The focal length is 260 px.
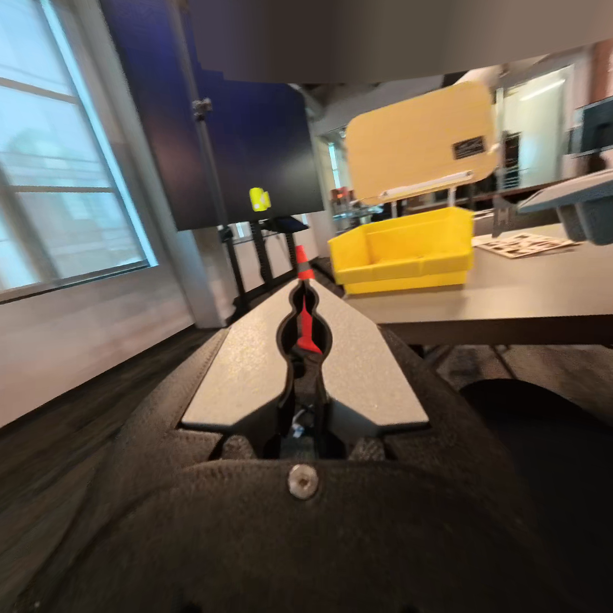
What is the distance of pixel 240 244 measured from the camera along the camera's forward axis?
136.17 inches

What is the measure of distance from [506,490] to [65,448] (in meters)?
1.94

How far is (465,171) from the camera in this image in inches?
23.83

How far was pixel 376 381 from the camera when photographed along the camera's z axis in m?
0.08

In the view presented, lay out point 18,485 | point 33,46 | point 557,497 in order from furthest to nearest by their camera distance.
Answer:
point 33,46 → point 18,485 → point 557,497

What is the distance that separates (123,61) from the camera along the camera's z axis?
938 millimetres

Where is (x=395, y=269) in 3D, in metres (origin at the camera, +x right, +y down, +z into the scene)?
(0.139, -0.058, 0.405)

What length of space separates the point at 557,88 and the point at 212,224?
6.94 m

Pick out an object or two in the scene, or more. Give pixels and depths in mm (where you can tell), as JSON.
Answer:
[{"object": "yellow bin", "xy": [403, 255]}, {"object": "tabletop", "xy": [514, 295], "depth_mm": 318}, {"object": "orange cone", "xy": [304, 263], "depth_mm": 1680}]

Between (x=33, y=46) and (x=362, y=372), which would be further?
(x=33, y=46)

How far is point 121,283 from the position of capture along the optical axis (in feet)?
7.24

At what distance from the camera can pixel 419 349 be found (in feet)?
1.70

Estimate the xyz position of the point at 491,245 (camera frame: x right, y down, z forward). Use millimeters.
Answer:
(408, -134, 568)

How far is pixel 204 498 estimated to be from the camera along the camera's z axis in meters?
0.05

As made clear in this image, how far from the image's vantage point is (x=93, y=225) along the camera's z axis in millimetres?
2108

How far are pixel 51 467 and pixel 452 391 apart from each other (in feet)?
6.06

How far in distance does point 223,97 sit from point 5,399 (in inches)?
86.86
